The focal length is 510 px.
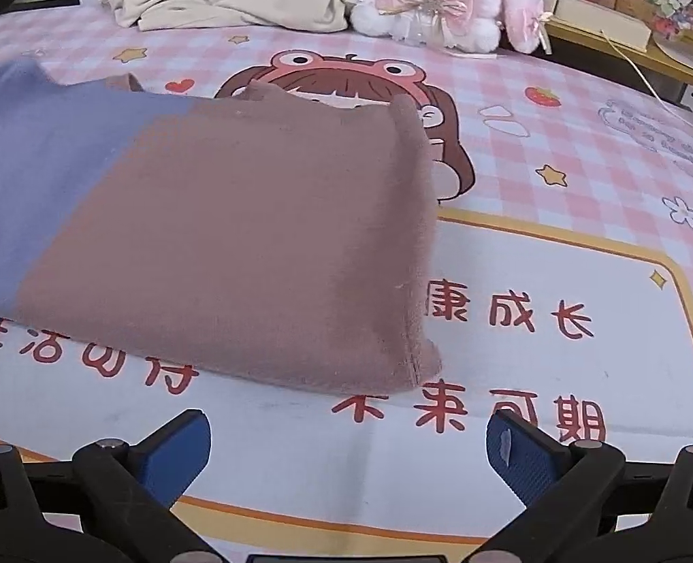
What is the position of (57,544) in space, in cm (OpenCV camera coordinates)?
(-3.8, 3.5, 5.3)

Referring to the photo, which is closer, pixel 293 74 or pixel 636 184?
pixel 636 184

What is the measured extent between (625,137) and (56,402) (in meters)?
0.493

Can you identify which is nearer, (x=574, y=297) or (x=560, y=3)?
(x=574, y=297)

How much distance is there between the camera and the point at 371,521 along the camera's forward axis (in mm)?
185

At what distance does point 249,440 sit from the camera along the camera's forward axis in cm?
20.4

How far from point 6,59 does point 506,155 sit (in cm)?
52.9

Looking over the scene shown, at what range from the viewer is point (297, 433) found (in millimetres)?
208

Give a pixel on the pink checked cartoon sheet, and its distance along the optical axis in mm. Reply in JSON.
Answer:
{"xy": [566, 169], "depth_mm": 362}

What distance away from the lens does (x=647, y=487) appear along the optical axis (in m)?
0.076

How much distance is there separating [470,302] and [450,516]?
0.379ft

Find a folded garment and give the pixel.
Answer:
[199,222]

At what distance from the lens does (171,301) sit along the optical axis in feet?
0.719

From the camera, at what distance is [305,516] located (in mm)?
185

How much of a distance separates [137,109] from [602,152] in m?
0.370

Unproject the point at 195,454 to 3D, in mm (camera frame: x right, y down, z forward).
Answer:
(-36, 42, 114)

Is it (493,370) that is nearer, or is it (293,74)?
(493,370)

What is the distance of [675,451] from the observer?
0.212m

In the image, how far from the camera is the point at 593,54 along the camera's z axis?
513 millimetres
